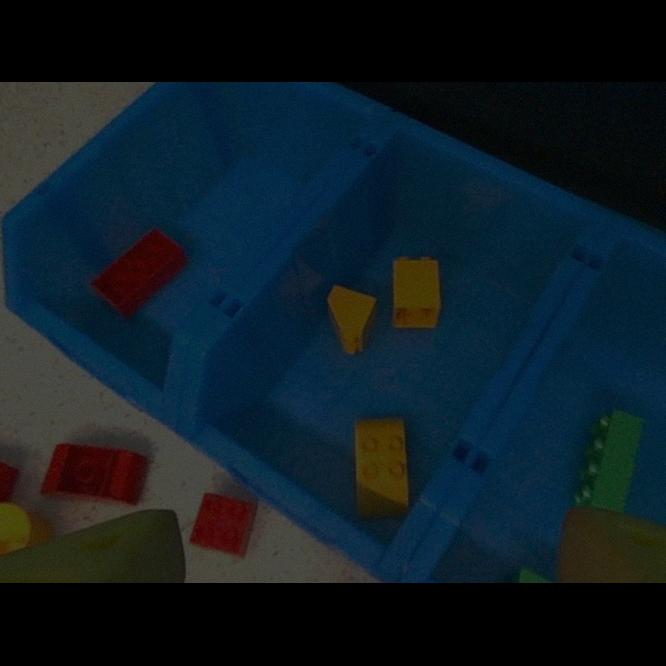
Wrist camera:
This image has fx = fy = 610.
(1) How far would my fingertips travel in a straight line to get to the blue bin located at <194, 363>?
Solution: 25.2 cm
